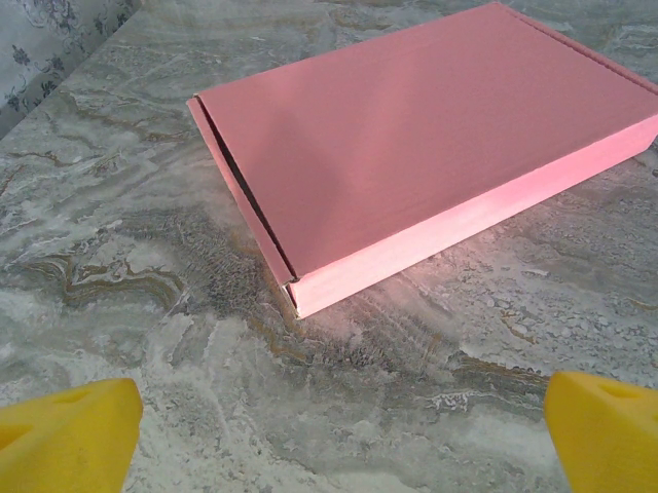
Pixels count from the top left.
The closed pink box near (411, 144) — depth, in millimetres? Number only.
176
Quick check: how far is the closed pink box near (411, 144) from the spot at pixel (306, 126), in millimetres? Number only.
49
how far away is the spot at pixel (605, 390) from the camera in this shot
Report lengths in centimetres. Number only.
7.8
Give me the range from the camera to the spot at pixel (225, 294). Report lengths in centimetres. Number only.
17.0
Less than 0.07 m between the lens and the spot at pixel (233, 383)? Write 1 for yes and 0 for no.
0
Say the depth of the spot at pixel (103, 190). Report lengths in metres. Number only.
0.213
